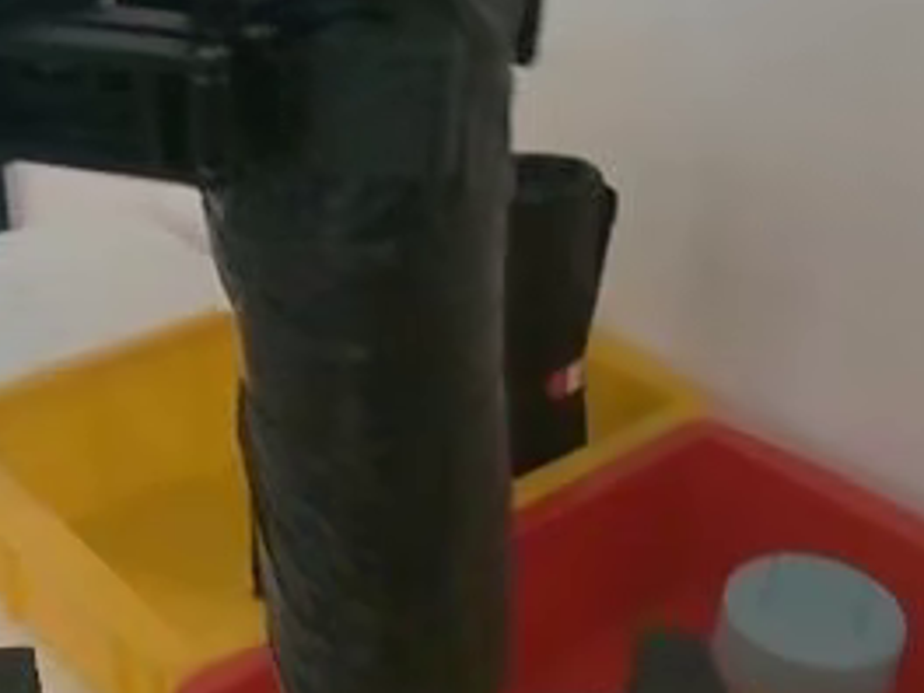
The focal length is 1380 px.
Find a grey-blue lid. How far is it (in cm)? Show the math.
Pixel: (813, 631)
Edges: (723, 613), (899, 657)
Size in the image = √((899 - 723)² + (657 - 613)²) = 181 px
Real size ≈ 4.7 cm
Distance from the camera = focal length · real size / size in the image = 1380 · 4.7 / 181 = 35.8 cm
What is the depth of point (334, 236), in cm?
20.9
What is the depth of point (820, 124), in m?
0.455
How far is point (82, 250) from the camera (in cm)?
76.9
